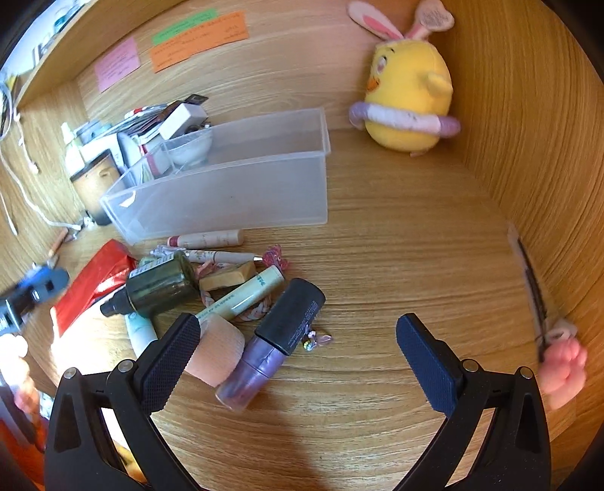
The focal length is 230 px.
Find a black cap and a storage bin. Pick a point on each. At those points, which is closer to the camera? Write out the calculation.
Black cap: at (288, 321), depth ≈ 12.8 cm
Storage bin: at (252, 173), depth ≈ 17.5 cm
Compare the depths: 12.8 < 17.5
Answer: black cap
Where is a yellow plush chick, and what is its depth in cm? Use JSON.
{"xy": [410, 77], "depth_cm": 19.6}
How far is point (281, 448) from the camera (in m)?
0.094
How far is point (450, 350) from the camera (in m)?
0.069
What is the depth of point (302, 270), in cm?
18.1
